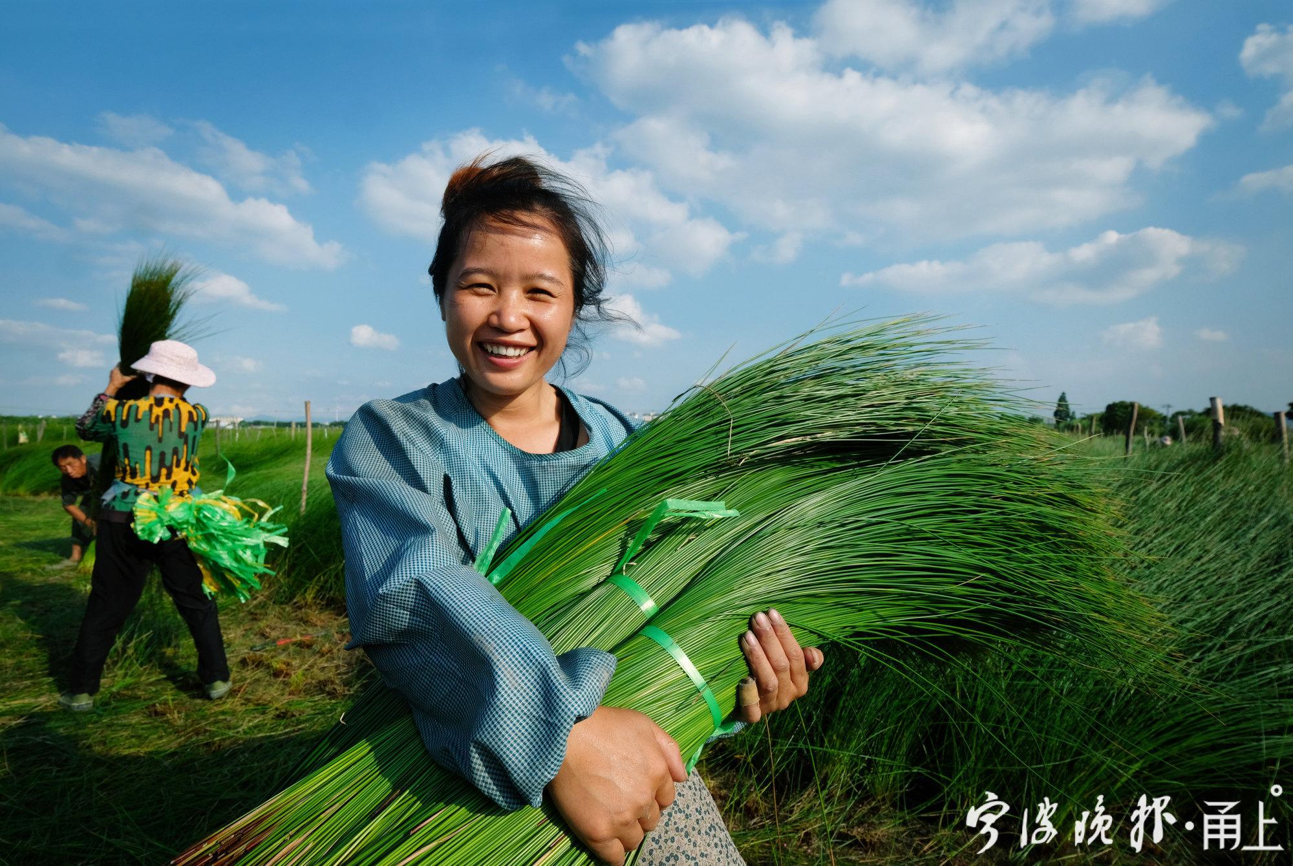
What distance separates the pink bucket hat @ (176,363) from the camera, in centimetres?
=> Its depth is about 385.7 centimetres.
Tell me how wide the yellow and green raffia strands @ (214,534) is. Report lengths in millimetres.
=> Just about 566 millimetres.
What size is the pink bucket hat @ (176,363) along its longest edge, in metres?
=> Best guess, 0.342 metres.
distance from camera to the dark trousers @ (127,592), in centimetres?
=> About 366.7 centimetres from the camera.
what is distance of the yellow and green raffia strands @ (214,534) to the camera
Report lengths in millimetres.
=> Approximately 3755 millimetres.
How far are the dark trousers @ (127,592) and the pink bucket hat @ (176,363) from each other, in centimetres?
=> Somewhere around 104.0 centimetres.
